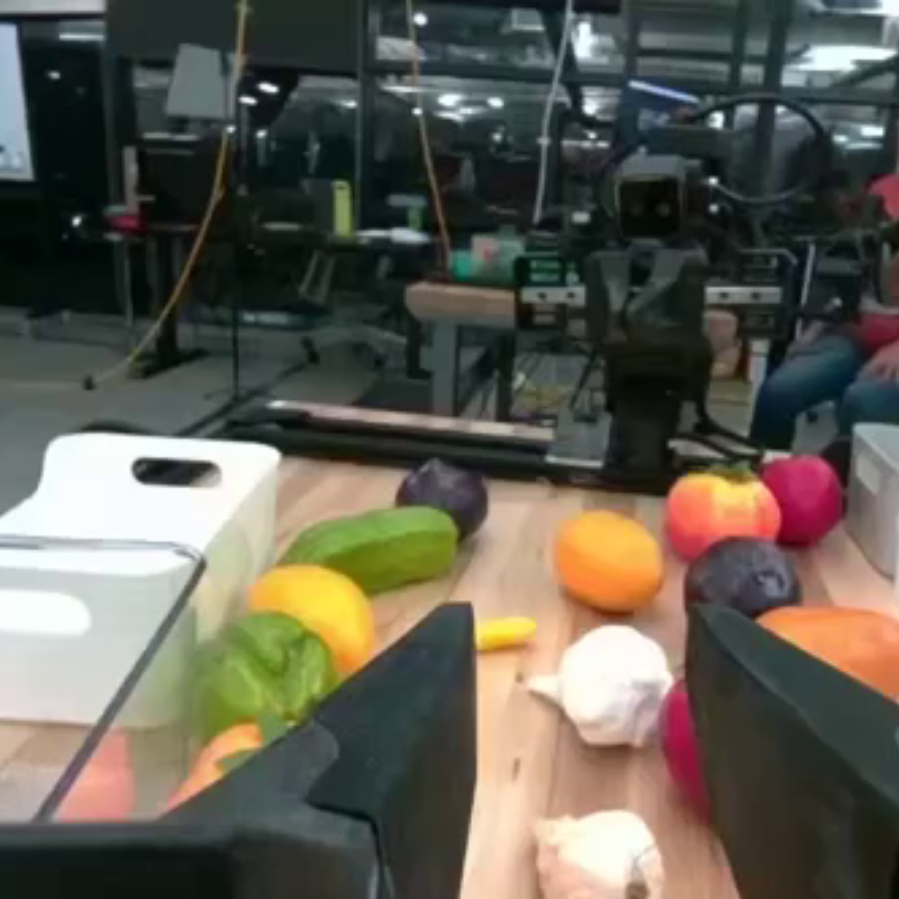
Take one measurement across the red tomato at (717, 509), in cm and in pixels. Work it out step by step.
Real span ≈ 7.2 cm
Opposite edges: (667, 522), (772, 497)
Span in pixels = √((772 - 667)² + (522 - 497)²) = 108 px
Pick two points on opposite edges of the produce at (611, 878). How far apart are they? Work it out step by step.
Real span ≈ 4.3 cm
Opposite edges: (539, 890), (662, 871)
Span in pixels = √((662 - 539)² + (890 - 871)²) = 124 px
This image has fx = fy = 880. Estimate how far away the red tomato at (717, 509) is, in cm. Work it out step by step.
Distance = focal length · real span / span in pixels = 880 · 7.2 / 108 = 58.7 cm
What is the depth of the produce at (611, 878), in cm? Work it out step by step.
Distance = focal length · real span / span in pixels = 880 · 4.3 / 124 = 30.5 cm
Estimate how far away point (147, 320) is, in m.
4.504
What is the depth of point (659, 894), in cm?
30.5
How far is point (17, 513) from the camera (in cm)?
49.4
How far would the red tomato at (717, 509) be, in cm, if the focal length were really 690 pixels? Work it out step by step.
Distance = focal length · real span / span in pixels = 690 · 7.2 / 108 = 46.0 cm
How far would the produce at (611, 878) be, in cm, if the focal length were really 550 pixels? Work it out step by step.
Distance = focal length · real span / span in pixels = 550 · 4.3 / 124 = 19.1 cm
